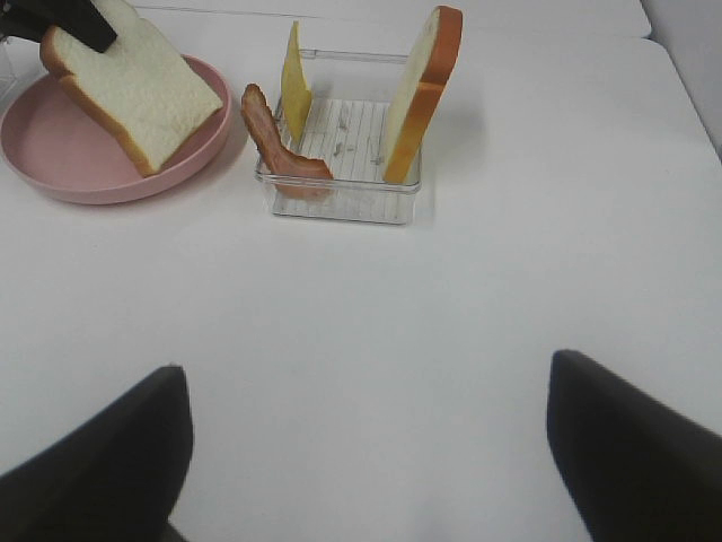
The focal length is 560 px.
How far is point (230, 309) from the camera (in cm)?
42.3
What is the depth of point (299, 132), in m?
0.550
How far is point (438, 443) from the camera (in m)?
0.359
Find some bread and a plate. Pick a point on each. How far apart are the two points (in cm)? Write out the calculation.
Bread: at (139, 89), depth ~ 49.2 cm
Plate: at (53, 146), depth ~ 53.3 cm
Difference across the image ~ 10.5 cm
Depth difference = 53.3 - 49.2 = 4.1 cm
Straight-line distance = sqrt(difference across the image**2 + depth difference**2) = sqrt(10.5**2 + 4.1**2) = 11.3 cm
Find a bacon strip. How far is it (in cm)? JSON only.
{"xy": [279, 158], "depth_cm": 46.1}
